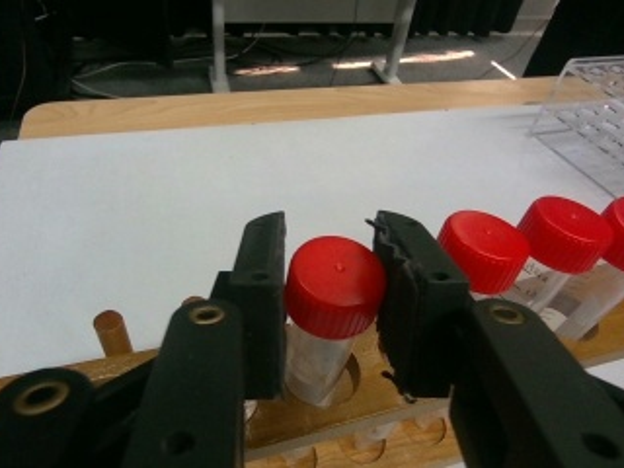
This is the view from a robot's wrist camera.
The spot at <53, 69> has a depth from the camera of 1.315 metres.
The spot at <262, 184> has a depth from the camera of 0.316 metres.
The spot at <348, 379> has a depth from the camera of 0.126 metres.
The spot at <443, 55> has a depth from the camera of 2.152 metres.
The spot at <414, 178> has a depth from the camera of 0.345 metres.
